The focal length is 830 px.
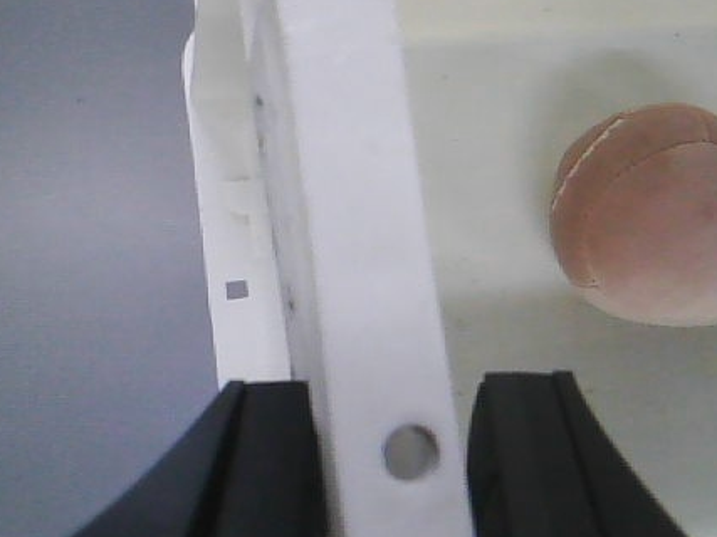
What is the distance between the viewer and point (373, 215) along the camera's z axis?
3.63 inches

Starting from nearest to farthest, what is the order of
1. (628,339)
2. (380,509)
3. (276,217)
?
1. (380,509)
2. (276,217)
3. (628,339)

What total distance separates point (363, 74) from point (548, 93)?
260 millimetres

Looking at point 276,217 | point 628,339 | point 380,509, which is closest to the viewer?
point 380,509

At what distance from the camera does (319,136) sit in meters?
0.093

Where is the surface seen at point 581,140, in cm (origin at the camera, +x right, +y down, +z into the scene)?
(8.3, -4.8, 30.3)

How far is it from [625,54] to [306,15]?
0.907ft

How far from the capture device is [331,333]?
89mm

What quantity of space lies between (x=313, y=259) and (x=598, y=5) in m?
0.271

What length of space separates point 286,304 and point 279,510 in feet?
0.106

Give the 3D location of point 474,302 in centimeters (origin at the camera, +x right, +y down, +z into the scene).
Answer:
(4.6, 1.4, 32.5)

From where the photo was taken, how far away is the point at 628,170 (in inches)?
11.70

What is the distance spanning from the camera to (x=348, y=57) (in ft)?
0.310

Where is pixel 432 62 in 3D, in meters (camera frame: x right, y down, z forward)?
(0.031, -0.086, 0.342)

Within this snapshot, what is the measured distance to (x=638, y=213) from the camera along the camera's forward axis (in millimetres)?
295

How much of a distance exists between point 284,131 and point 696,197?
231 mm

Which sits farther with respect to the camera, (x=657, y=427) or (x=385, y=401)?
(x=657, y=427)

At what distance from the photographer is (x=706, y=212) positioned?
290 mm

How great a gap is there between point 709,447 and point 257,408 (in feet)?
0.936

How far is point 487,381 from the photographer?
100 millimetres

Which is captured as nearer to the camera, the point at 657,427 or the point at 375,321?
the point at 375,321

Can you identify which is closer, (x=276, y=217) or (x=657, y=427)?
(x=276, y=217)

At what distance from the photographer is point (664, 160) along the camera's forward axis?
29.2cm
